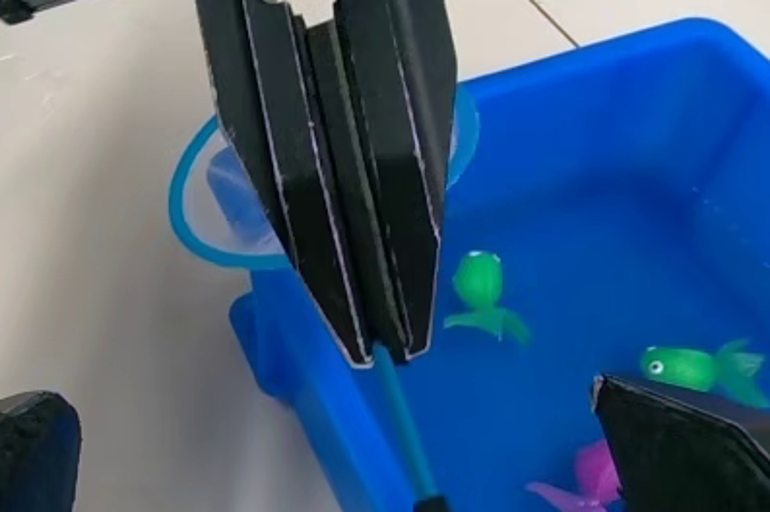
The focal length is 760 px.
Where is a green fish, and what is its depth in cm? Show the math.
Pixel: (691, 369)
Opposite edges: (651, 347), (756, 375)
Apparent size = √((756 - 651)² + (375 - 347)²) = 109 px
Physical size ≈ 3.6 cm
Distance from the camera = focal length × physical size / apparent size = 760 × 3.6 / 109 = 25.1 cm
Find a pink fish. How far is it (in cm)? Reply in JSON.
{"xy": [580, 509], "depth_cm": 23.4}
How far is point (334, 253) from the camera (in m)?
0.109
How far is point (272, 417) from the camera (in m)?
0.283
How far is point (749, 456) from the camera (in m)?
0.069
